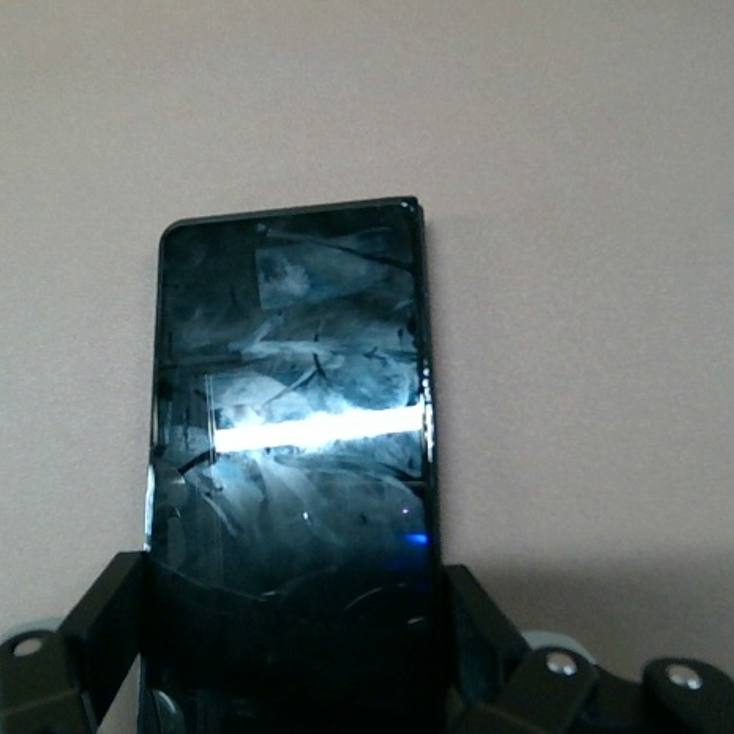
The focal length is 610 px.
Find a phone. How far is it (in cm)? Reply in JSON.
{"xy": [292, 498], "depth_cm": 14.3}
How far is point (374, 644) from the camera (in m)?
0.133
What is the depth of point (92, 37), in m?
0.199
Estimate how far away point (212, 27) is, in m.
0.194
